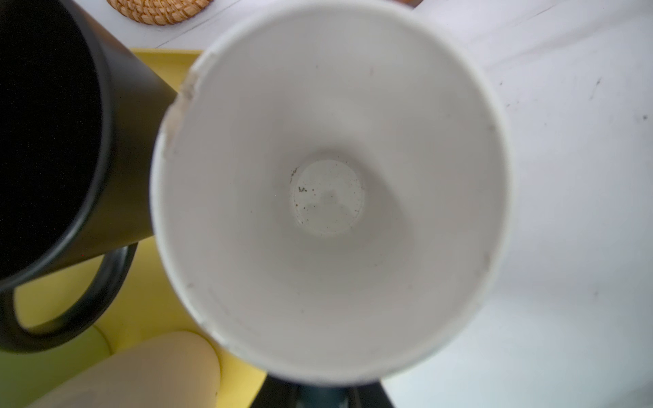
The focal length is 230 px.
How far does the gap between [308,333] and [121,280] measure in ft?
0.39

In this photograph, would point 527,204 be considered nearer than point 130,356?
No

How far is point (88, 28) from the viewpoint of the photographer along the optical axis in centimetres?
6.1

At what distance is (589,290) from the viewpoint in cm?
15.3

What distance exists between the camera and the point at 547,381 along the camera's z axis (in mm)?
154

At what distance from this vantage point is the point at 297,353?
5.3 cm

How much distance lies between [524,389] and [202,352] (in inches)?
8.44

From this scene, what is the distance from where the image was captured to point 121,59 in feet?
0.22

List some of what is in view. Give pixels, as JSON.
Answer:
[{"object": "cream-lined mug", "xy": [328, 197]}]

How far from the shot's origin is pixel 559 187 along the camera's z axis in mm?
155

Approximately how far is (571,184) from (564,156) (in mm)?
19

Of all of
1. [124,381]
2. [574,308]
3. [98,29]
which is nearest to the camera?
[98,29]

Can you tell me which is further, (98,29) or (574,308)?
(574,308)

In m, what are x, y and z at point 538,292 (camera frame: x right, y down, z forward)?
(0.150, 0.064, 0.155)

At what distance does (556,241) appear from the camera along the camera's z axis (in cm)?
15.5

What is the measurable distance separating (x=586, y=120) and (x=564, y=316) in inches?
4.91

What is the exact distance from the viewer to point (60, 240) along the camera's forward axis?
60 mm

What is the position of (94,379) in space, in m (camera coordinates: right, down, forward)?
(-0.098, 0.077, 0.100)
